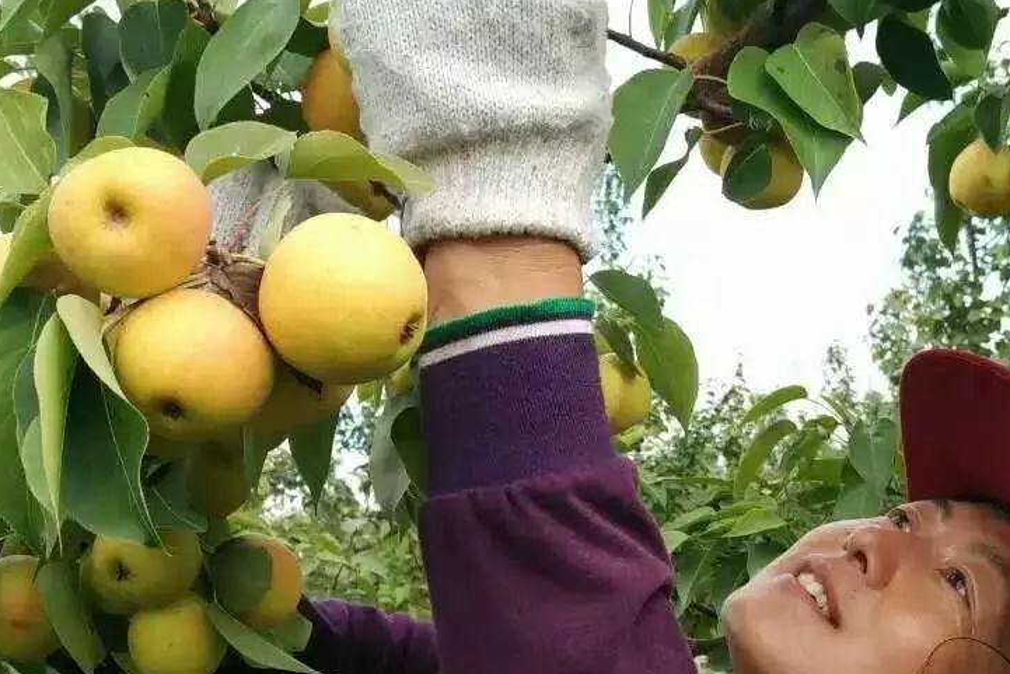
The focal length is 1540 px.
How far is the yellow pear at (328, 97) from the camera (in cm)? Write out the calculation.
Edges: (327, 47), (335, 132)
True size: about 6.0 cm
Size in pixels = sqrt((335 - 327)^2 + (132 - 47)^2) = 85 px
Depth = focal length * true size / size in pixels = 1540 * 6.0 / 85 = 108.7 cm
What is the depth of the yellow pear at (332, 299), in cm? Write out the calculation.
Edges: (342, 213), (342, 386)
True size: about 9.9 cm
Size in pixels = 386 - 213 = 173 px
Depth = focal length * true size / size in pixels = 1540 * 9.9 / 173 = 88.1 cm
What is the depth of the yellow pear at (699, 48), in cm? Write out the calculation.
Edges: (669, 48), (721, 48)
True size: about 5.1 cm
Size in pixels = 721 - 669 = 52 px
Depth = focal length * true size / size in pixels = 1540 * 5.1 / 52 = 151.0 cm
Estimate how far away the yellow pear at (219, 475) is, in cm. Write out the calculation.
Edges: (217, 441), (217, 520)
True size: about 5.5 cm
Size in pixels = 520 - 441 = 79 px
Depth = focal length * true size / size in pixels = 1540 * 5.5 / 79 = 107.2 cm
